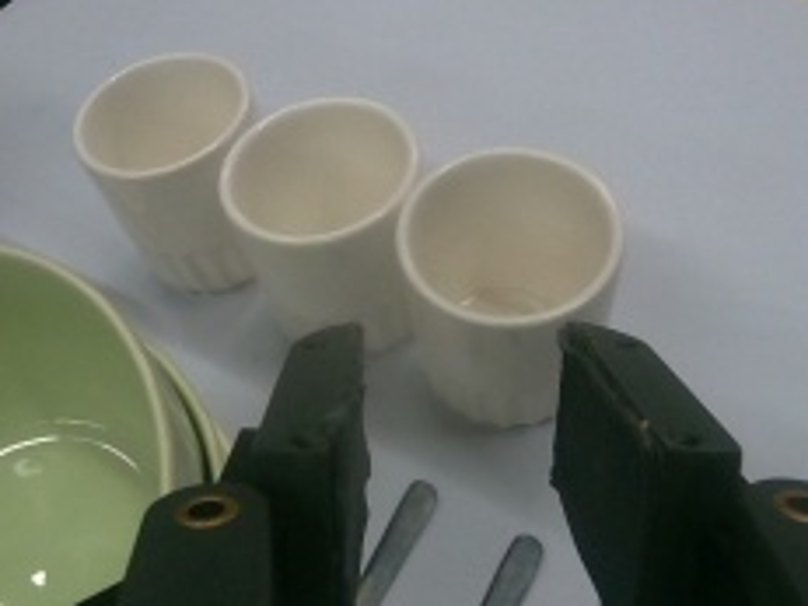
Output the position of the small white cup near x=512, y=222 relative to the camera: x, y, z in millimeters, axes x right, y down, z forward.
37, -35, 239
